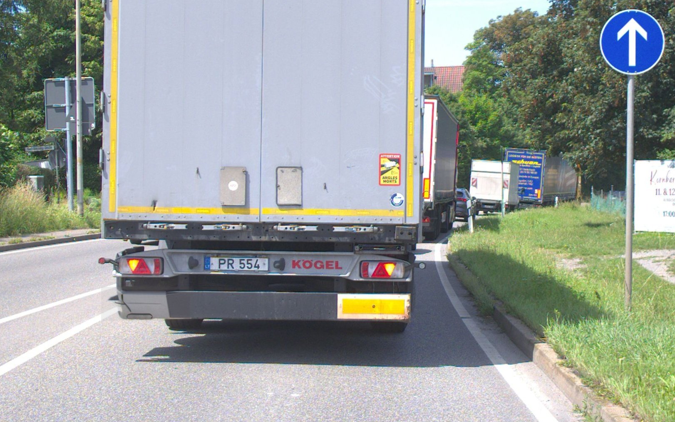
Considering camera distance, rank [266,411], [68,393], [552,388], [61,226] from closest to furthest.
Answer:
[266,411] < [68,393] < [552,388] < [61,226]

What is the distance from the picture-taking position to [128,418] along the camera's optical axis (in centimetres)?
896

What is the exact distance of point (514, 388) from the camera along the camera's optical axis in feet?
34.3

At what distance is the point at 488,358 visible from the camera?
11.5 m

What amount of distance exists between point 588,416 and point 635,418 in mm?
901

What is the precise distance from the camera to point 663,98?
38.4m

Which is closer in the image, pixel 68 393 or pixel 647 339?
pixel 68 393

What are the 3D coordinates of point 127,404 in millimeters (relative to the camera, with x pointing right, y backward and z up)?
(-1397, -9484, -1278)

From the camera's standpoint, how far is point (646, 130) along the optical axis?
37.9m

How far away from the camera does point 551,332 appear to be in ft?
40.9

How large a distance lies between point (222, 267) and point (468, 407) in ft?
9.11

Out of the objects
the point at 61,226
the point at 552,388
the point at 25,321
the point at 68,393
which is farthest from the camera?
the point at 61,226

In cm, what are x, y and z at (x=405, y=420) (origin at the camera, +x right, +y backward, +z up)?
(43, -908, -133)

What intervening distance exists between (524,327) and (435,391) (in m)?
3.31

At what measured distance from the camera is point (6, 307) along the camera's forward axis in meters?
16.1

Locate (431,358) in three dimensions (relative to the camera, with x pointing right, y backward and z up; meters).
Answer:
(0.80, -12.03, -1.23)

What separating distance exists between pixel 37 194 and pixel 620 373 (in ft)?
86.9

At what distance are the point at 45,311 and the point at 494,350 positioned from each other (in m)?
5.45

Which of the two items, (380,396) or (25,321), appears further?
(25,321)

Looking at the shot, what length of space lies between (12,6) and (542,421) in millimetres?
36018

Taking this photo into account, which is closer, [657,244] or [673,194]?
[657,244]

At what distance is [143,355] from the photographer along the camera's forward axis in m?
11.8

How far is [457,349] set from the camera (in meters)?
12.9
